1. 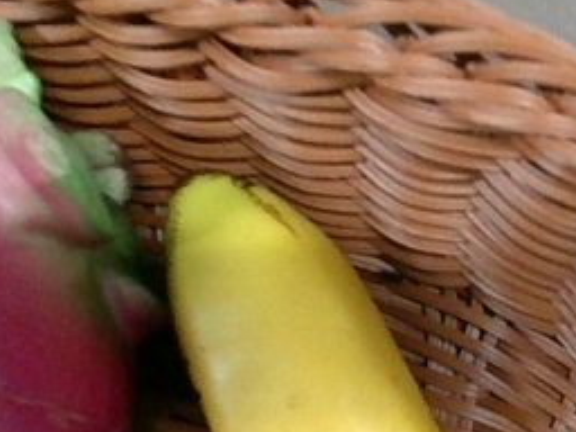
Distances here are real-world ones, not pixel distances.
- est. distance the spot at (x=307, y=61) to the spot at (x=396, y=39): 0.014 m
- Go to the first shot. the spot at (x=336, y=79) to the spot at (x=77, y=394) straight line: 0.060 m
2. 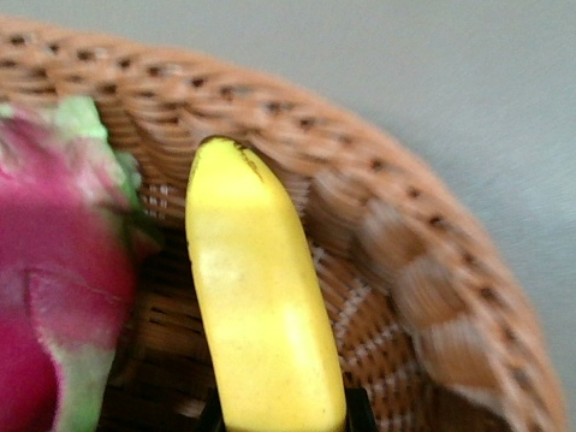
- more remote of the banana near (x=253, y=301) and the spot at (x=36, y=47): The spot at (x=36, y=47)
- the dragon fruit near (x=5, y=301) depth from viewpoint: 0.127 m
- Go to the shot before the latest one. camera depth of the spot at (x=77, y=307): 0.140 m
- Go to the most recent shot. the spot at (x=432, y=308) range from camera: 0.139 m
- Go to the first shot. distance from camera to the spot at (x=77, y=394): 0.135 m
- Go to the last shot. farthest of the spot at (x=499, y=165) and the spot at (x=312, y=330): The spot at (x=499, y=165)
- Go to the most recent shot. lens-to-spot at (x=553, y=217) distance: 0.184 m
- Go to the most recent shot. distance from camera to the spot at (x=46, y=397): 0.128 m
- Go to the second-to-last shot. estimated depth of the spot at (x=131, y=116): 0.163 m
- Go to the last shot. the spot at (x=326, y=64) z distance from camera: 0.203 m
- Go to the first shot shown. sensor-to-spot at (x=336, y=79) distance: 0.133 m
